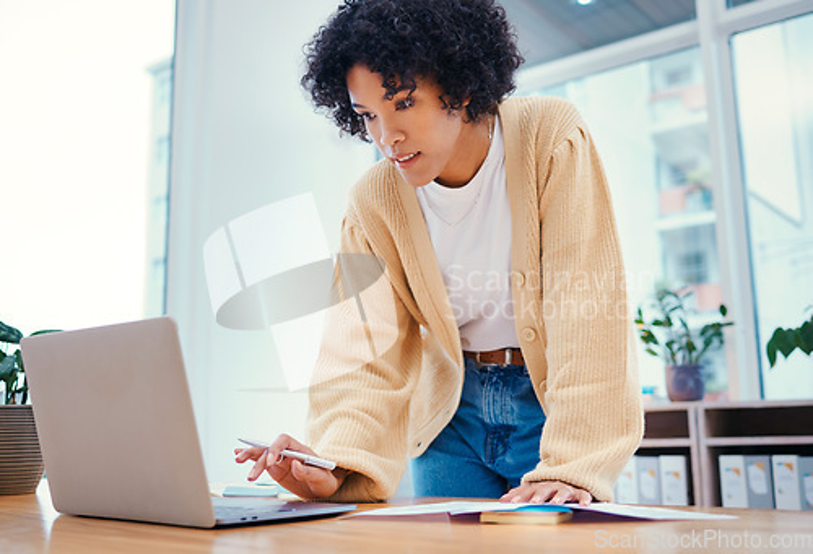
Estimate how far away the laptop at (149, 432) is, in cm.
74.2
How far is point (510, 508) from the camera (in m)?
0.750
